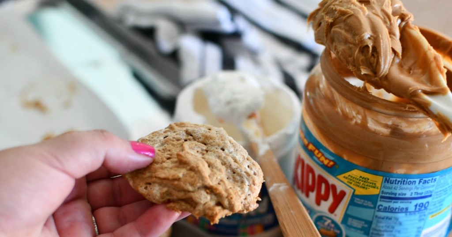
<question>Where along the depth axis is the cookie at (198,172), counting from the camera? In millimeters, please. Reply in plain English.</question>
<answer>The cookie at (198,172) has a depth from the camera of 287 mm.</answer>
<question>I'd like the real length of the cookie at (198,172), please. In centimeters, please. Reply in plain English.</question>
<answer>The estimated length of the cookie at (198,172) is 6.7 cm.</answer>
